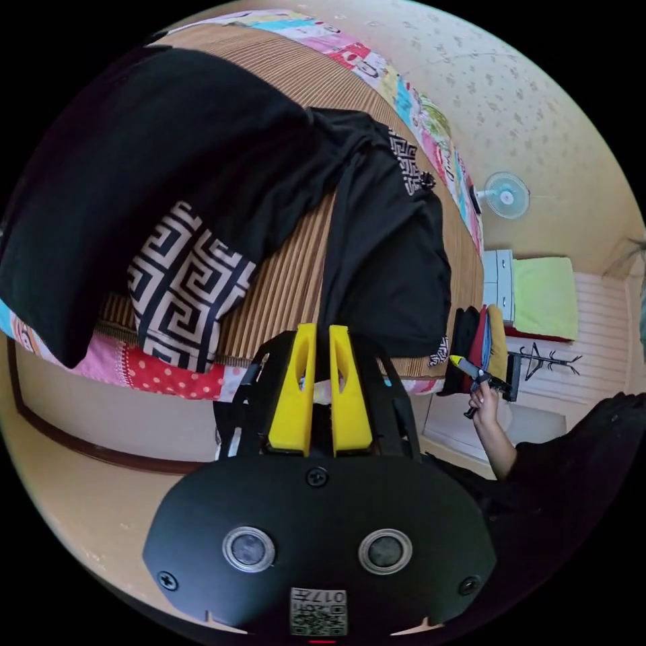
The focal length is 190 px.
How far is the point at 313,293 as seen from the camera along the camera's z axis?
26.3 centimetres

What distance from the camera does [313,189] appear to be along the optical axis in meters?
0.238

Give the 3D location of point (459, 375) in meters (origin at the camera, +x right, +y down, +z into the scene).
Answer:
(0.522, 0.175, 0.619)

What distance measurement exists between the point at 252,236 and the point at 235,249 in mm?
25

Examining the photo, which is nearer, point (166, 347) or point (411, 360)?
point (166, 347)

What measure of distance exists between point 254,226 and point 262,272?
58mm

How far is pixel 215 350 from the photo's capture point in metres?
0.188

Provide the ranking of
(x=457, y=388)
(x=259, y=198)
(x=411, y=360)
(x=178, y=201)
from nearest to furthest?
(x=178, y=201), (x=259, y=198), (x=411, y=360), (x=457, y=388)

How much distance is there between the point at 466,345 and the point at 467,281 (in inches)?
14.55

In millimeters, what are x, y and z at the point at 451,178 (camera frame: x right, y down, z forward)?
(648, -780, 658)

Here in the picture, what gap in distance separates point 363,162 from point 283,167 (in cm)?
17.4

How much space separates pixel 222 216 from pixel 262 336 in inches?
5.96

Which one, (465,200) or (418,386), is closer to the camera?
(418,386)

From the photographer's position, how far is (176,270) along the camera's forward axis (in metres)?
0.146

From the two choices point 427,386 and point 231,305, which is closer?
point 231,305

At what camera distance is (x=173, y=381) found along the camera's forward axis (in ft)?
0.619

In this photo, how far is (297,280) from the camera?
0.247m

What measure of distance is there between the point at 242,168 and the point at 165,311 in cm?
18.4

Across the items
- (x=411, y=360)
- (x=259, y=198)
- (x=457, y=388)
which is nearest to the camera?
(x=259, y=198)

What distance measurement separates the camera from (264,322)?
22.9 centimetres

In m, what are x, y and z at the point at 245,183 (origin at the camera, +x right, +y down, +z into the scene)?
(-0.097, -0.177, 0.177)

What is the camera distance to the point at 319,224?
257mm

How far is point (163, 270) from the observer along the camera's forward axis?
13.3 centimetres
